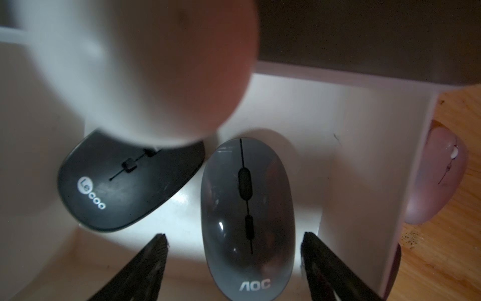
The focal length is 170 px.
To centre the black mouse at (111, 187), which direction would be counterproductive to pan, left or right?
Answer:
right
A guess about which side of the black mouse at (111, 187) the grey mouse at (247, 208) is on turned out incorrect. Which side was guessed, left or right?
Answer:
left
